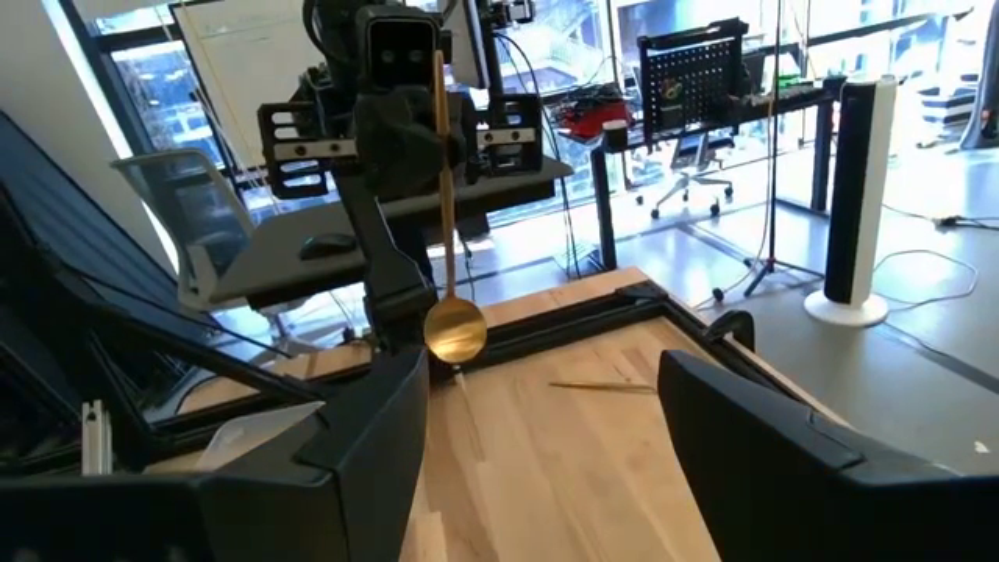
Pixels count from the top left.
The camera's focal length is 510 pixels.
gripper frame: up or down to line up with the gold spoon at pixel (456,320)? Down.
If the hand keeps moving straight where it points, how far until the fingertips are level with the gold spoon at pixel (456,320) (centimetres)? 18.3 cm.
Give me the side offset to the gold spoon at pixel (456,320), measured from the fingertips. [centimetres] 4.3 cm to the left.
